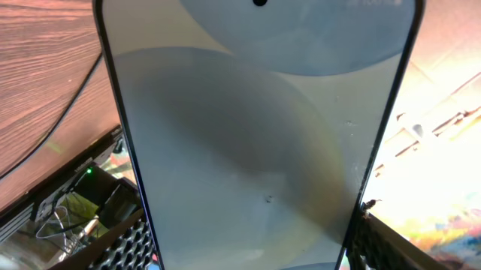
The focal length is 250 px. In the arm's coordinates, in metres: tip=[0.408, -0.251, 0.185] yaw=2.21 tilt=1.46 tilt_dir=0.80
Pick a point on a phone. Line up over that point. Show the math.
Phone: at (256, 81)
Spot straight below the gripper: (238, 221)
Gap right in the picture ≈ 0.047 m
Gap up in the picture ≈ 0.018 m
Picture right, in the arm's axes = (cos(yaw), sin(yaw)) = (cos(2.21), sin(2.21)) = (-0.597, 0.803)
Picture up, in the arm's axes = (-sin(yaw), cos(yaw)) = (-0.803, -0.597)
Move = gap right · picture right + gap up · picture up = 0.047 · (-0.597, 0.803) + 0.018 · (-0.803, -0.597) = (-0.043, 0.027) m
Target = tip + move = (0.408, -0.251) + (-0.043, 0.027) = (0.365, -0.224) m
Distance to move = √((-0.043)² + 0.027²) = 0.051 m
Already lined up (within 0.02 m)? 0.051 ≥ 0.02, so no
